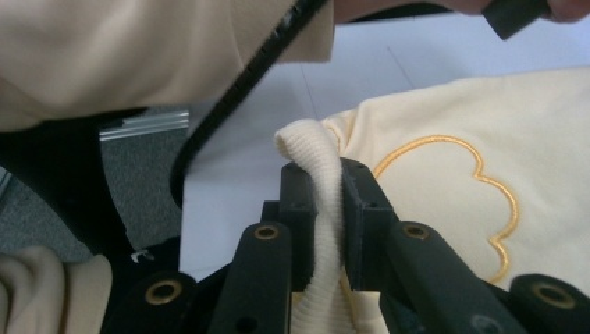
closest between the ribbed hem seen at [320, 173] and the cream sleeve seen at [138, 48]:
the ribbed hem
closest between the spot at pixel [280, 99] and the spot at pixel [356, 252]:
the spot at pixel [356, 252]
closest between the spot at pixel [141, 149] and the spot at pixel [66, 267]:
the spot at pixel [66, 267]
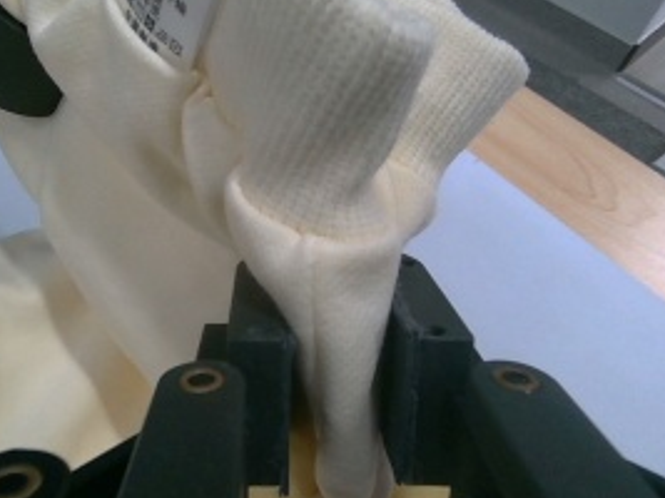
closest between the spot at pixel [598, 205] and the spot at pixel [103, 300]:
the spot at pixel [103, 300]
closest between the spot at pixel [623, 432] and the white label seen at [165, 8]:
the white label seen at [165, 8]
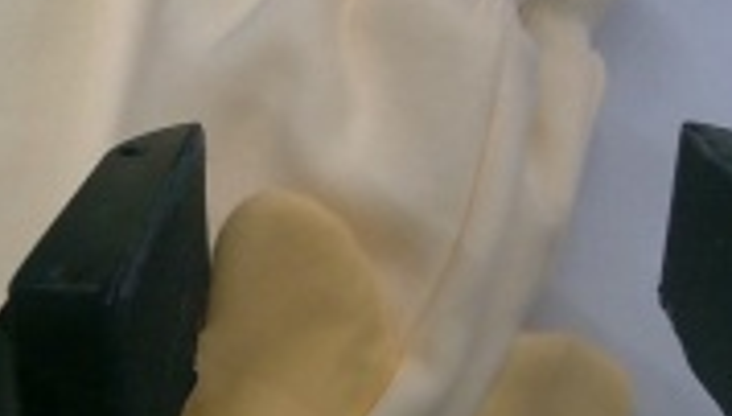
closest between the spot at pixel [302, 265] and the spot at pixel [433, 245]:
the spot at pixel [302, 265]
